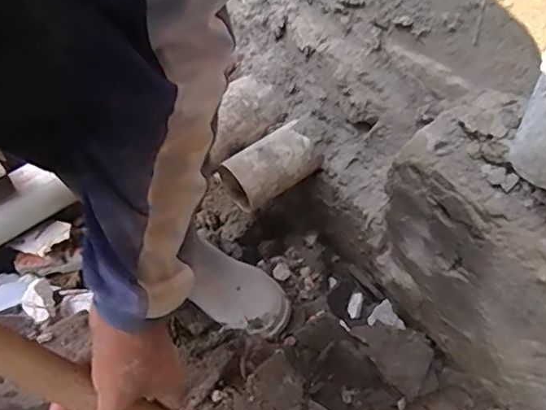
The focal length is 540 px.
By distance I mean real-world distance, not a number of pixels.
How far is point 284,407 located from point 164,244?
28.9 centimetres

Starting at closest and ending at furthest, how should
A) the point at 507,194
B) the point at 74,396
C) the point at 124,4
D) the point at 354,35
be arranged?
the point at 124,4 → the point at 74,396 → the point at 507,194 → the point at 354,35

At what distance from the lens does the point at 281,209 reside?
40.10 inches

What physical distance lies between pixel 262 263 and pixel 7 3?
21.87 inches

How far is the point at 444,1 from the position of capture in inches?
23.44

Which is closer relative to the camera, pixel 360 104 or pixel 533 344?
pixel 533 344

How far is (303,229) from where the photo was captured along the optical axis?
0.995 metres

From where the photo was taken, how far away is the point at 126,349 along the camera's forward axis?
392 millimetres

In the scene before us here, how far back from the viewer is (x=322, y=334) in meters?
0.782

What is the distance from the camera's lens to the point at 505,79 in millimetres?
584

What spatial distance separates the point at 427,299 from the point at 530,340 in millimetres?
174

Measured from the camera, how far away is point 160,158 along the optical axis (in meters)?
0.353

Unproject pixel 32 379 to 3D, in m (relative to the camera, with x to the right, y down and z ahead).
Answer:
(-0.181, 0.131, 0.405)

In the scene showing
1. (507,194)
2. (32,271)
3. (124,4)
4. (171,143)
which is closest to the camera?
(124,4)

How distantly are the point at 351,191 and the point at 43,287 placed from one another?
58.5 centimetres

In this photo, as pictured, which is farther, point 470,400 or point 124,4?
point 470,400

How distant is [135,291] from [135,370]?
0.216 feet

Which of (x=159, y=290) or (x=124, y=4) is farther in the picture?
(x=159, y=290)

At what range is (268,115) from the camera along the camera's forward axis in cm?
87.5

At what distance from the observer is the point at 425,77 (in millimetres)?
679

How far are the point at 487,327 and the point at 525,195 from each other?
0.201m

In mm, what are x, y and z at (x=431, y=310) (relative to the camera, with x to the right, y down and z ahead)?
(235, 156, 794)

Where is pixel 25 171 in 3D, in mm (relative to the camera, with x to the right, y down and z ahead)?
(-494, -67, 1074)
